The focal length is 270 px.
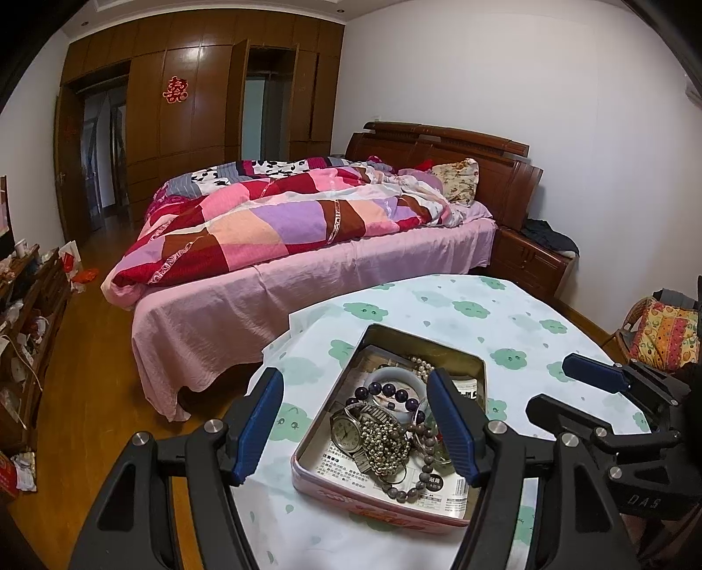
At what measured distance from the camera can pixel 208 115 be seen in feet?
7.00

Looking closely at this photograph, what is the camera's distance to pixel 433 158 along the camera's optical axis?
1893 millimetres

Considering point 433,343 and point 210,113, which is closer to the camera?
point 433,343

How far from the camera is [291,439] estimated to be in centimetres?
22.7

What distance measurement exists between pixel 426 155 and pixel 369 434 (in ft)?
7.41

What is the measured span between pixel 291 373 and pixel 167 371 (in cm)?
65.4

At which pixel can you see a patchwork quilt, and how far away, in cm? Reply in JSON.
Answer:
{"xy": [281, 219], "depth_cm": 86.2}

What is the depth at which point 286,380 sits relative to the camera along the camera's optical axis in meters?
0.29

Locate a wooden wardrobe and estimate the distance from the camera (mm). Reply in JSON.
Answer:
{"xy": [198, 101], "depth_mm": 1950}

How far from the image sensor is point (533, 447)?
65 millimetres

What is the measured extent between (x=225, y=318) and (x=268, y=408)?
0.74 m

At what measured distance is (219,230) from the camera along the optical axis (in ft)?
2.52

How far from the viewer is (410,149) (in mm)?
2073

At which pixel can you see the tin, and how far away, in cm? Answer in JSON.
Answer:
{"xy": [386, 511], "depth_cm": 15.0}

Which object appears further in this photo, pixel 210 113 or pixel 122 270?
pixel 210 113

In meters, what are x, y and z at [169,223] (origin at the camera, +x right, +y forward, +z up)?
(-0.770, 0.899, 0.327)

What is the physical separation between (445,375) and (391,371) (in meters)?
0.20

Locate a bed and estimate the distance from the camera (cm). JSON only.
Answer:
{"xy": [316, 268], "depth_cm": 89.6}

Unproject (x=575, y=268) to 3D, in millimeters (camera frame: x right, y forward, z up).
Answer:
(1572, 1432, 243)

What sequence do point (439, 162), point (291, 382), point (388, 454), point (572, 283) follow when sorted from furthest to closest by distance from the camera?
point (439, 162) > point (572, 283) > point (291, 382) > point (388, 454)

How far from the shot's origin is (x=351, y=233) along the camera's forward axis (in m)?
1.02
